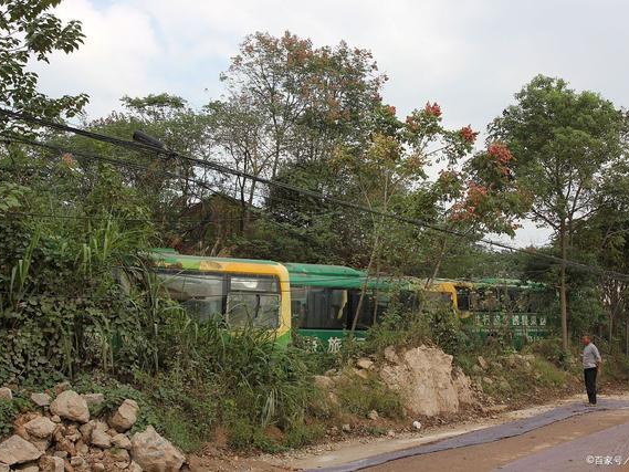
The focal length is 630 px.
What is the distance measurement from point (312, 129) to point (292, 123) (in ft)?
2.71

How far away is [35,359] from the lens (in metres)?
7.60

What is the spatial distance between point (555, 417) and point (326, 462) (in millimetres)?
5933

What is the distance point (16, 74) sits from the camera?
7452 mm

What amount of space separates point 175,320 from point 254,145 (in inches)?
557

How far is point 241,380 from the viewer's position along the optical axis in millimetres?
9557

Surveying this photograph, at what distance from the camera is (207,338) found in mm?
9573

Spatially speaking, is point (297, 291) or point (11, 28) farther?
point (297, 291)

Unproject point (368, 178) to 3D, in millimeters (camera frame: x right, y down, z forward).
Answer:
(1312, -1392, 15115)

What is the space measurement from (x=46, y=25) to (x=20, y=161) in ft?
8.31

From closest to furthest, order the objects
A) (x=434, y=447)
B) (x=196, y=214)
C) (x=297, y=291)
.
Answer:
(x=434, y=447) < (x=297, y=291) < (x=196, y=214)

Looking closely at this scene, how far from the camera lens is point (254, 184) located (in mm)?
22973

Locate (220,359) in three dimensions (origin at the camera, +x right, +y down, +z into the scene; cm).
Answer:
(-144, 189, 958)

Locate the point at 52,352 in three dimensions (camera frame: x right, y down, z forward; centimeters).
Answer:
(-326, 144, 783)

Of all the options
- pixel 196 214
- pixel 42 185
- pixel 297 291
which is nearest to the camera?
pixel 42 185

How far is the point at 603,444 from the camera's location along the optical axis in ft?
30.5

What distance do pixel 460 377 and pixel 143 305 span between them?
7.69 metres

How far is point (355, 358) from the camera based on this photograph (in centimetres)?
1260

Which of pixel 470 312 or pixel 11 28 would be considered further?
pixel 470 312

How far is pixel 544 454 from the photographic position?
8.73 metres

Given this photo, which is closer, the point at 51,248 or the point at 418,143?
the point at 51,248

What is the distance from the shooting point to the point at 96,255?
27.1ft

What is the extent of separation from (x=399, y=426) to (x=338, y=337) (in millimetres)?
4888
